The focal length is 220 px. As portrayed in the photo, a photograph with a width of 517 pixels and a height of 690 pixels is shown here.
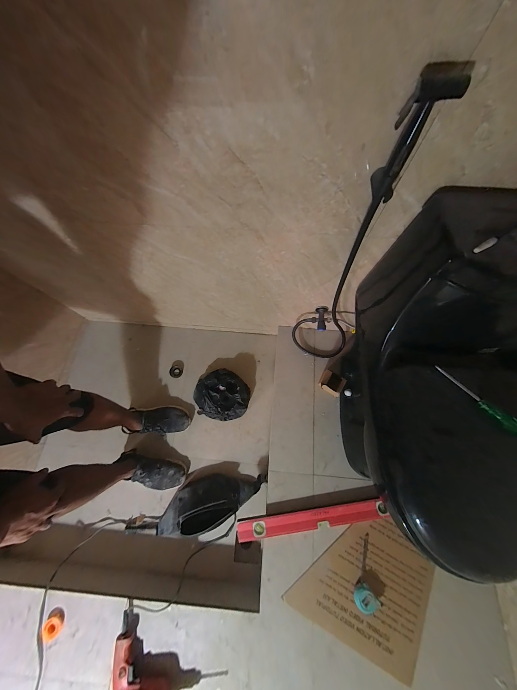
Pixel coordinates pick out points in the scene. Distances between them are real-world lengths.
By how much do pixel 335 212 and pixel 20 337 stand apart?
3.954 feet

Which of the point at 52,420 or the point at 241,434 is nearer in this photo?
the point at 52,420

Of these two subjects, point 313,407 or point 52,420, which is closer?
point 52,420

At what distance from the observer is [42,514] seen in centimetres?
46.1

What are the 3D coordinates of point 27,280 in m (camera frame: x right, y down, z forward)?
(-0.865, -0.239, 0.813)

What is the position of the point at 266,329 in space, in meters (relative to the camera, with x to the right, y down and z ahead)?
(0.038, -0.075, 1.058)

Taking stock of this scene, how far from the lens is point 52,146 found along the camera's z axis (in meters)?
0.401

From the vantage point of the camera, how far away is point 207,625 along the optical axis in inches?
27.02

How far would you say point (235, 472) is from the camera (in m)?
0.914

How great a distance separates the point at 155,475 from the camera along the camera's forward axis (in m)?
0.864

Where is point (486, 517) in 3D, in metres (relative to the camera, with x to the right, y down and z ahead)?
(0.463, 0.350, 0.441)

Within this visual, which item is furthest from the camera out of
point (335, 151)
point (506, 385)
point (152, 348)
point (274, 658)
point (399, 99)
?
point (152, 348)

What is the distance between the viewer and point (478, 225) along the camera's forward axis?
0.365 meters

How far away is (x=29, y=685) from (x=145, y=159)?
143.8 centimetres

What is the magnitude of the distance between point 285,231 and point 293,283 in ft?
0.683

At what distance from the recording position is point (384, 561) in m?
0.729

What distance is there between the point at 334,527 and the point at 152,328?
112.9cm

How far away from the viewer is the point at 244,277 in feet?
2.287

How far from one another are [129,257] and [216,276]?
0.854 feet

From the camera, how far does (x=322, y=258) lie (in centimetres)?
59.4

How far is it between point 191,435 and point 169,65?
1.053 meters

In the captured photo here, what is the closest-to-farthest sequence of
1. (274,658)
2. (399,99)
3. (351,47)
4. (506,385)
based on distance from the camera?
(351,47) → (399,99) → (506,385) → (274,658)
